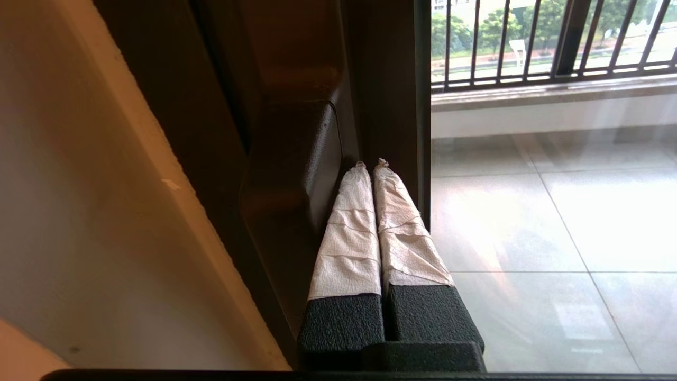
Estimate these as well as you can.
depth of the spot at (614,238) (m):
1.46
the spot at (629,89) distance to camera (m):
1.82
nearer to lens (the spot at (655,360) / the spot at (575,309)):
spot at (655,360)
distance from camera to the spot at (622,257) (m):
1.39
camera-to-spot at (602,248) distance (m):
1.44
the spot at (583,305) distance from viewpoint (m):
1.27
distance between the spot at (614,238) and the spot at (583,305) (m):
0.41
